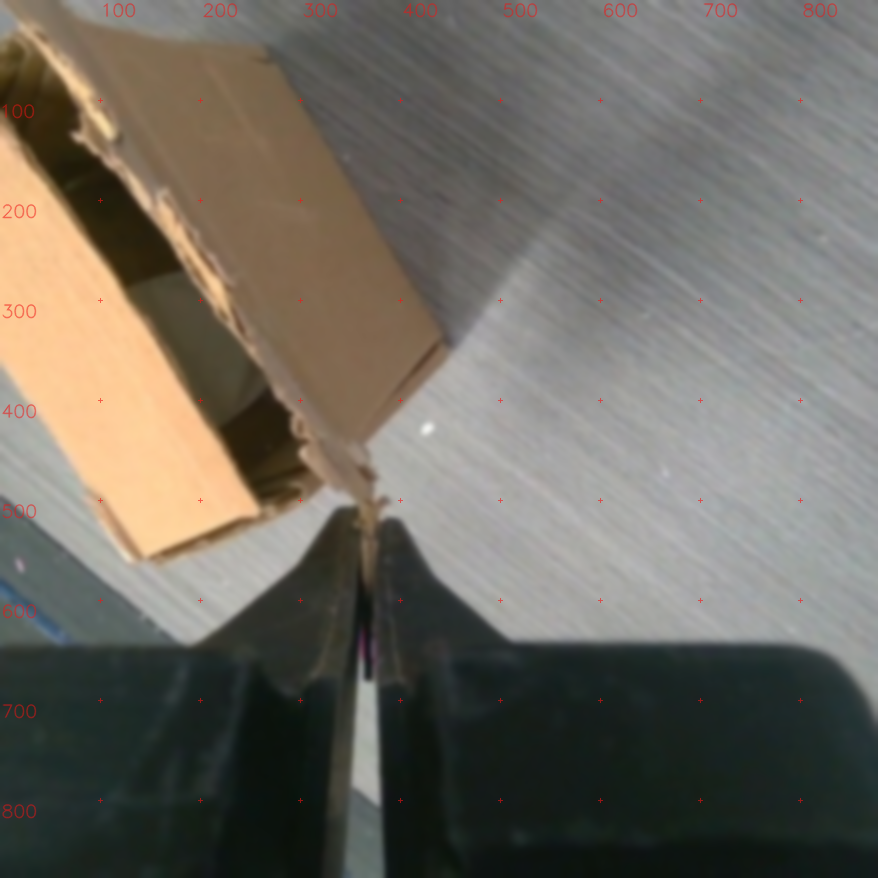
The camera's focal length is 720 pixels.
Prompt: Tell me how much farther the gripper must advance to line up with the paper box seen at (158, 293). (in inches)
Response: Close to 1.7 inches.

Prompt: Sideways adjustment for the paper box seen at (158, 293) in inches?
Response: 1.8 inches left, roughly.

